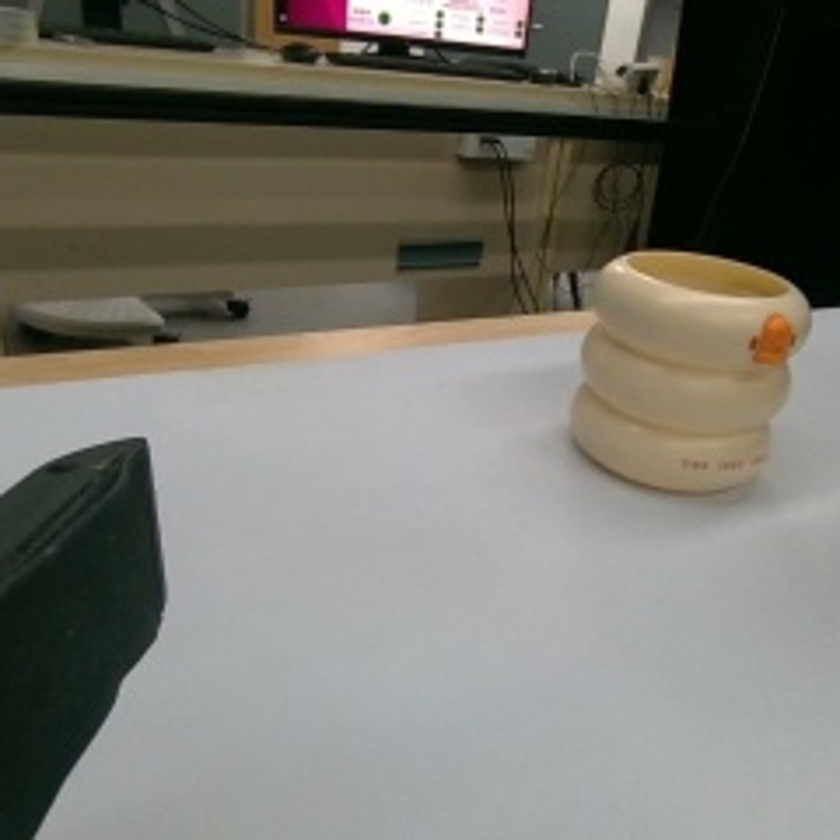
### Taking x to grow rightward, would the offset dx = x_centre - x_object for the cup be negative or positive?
negative

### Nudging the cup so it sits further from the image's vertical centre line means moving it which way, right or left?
right

